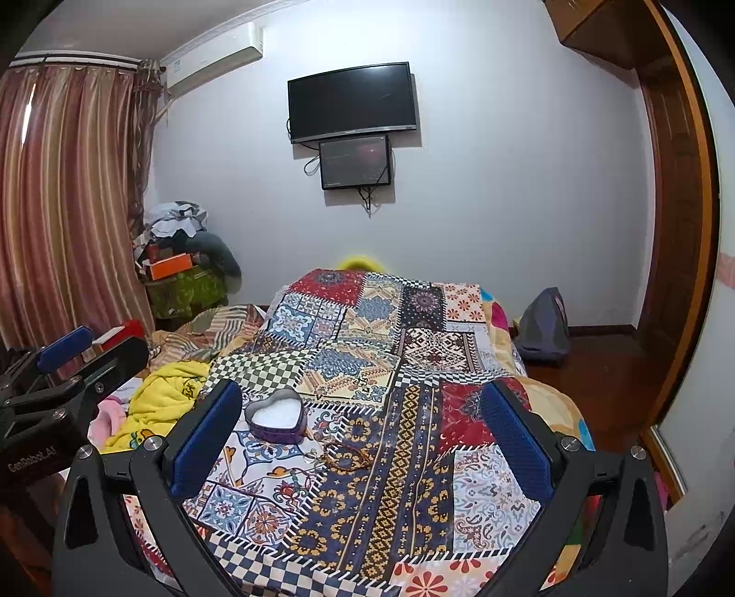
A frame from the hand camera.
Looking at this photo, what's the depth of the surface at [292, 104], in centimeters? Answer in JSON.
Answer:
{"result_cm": 135.9}
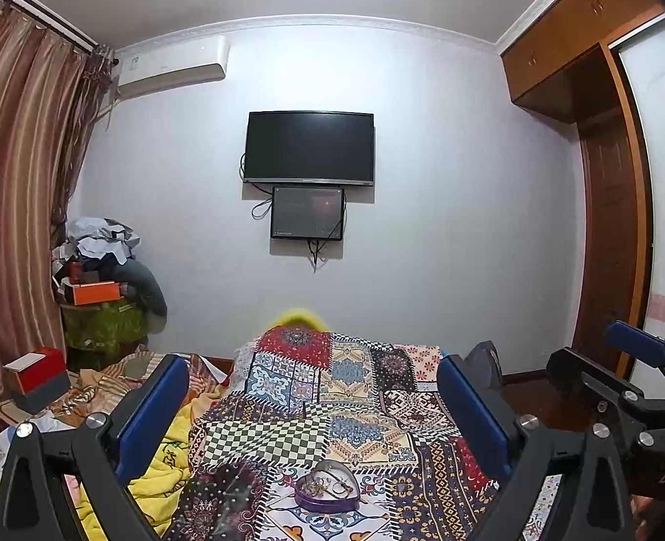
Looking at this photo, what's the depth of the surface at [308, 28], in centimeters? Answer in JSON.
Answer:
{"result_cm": 155.8}
